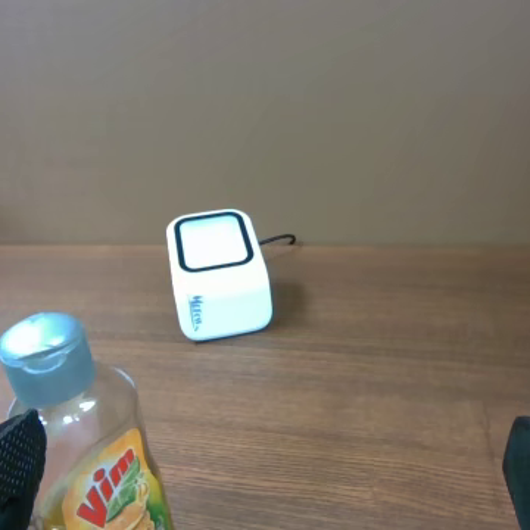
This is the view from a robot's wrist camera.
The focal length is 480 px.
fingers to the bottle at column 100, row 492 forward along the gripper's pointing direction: 6 centimetres
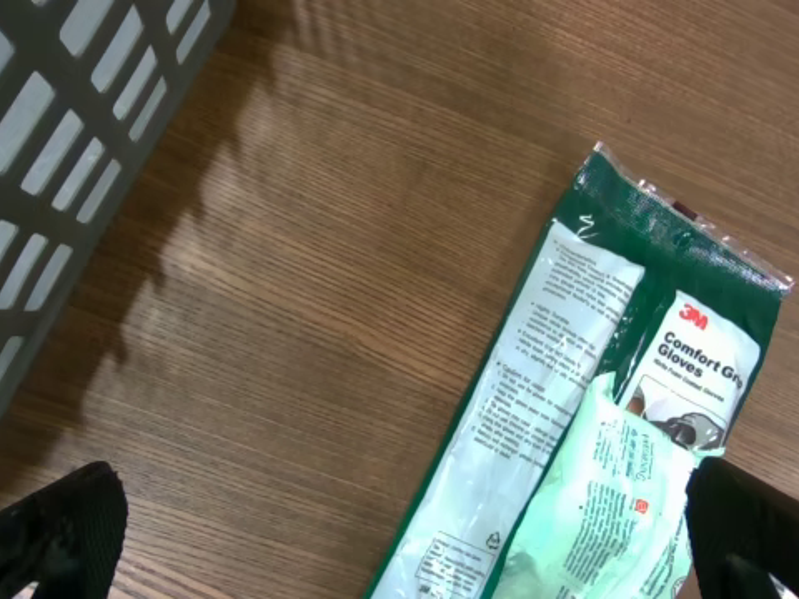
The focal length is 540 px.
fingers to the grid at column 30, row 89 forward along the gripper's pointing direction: 7 centimetres
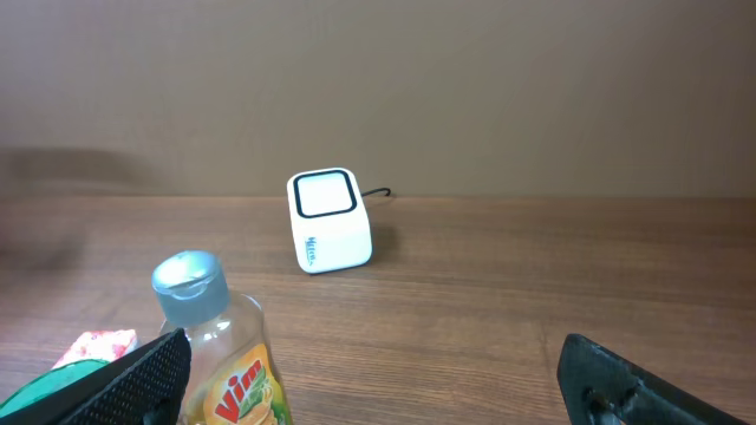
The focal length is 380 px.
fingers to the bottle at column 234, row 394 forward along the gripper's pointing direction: 6 centimetres
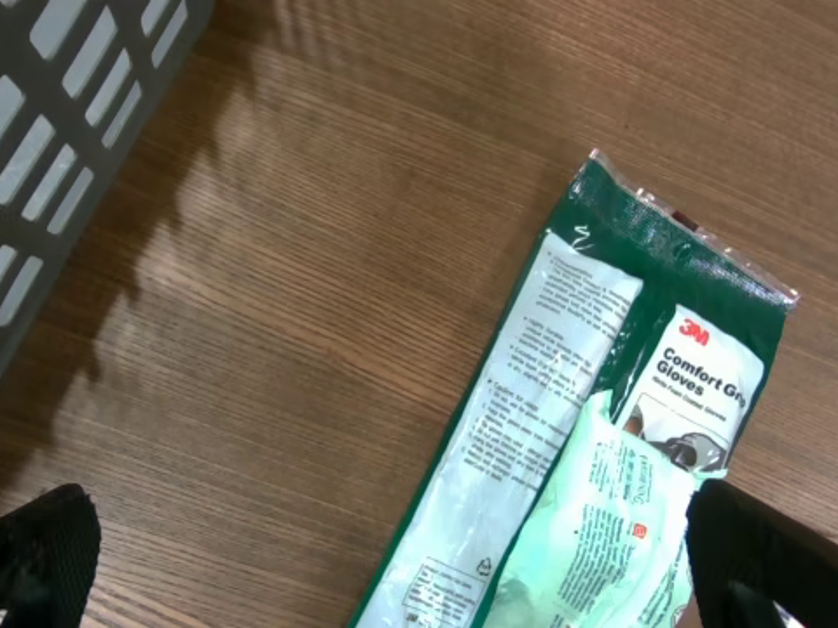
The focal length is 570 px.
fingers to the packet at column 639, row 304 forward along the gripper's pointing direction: 17 centimetres
